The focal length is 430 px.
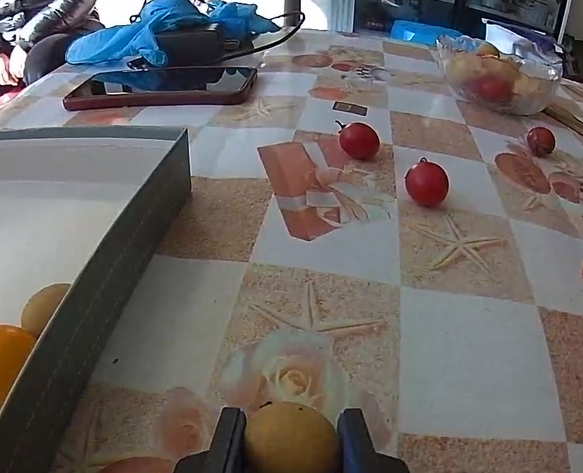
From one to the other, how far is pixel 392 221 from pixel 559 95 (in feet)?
1.384

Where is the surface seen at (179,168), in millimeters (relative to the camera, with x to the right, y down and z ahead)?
(-52, -33, 196)

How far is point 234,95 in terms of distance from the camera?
0.313 m

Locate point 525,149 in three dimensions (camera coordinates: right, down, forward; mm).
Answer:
(178, -74, 295)

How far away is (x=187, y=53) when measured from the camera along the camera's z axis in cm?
38.3

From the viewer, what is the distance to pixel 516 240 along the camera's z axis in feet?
0.662

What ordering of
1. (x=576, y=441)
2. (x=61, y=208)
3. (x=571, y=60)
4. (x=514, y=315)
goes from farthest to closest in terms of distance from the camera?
(x=571, y=60) → (x=61, y=208) → (x=514, y=315) → (x=576, y=441)

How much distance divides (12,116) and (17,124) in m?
0.028

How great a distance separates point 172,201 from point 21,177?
0.115 m

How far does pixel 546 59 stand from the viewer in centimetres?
136.2

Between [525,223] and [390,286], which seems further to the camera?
[525,223]

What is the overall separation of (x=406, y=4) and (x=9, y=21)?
1487mm

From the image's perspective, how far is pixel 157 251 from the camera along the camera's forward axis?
0.183 m

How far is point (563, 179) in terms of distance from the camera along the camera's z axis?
0.868ft

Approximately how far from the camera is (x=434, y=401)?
129 millimetres

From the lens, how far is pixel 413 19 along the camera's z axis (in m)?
1.636

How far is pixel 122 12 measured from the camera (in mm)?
1319

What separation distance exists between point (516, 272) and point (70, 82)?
1.377 feet

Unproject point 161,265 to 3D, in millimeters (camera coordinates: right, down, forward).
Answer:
(-55, 11, 176)

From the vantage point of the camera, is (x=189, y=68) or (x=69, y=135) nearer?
(x=69, y=135)

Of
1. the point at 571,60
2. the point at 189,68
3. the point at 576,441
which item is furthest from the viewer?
the point at 571,60

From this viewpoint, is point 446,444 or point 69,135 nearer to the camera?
point 446,444

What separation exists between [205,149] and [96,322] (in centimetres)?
14.9
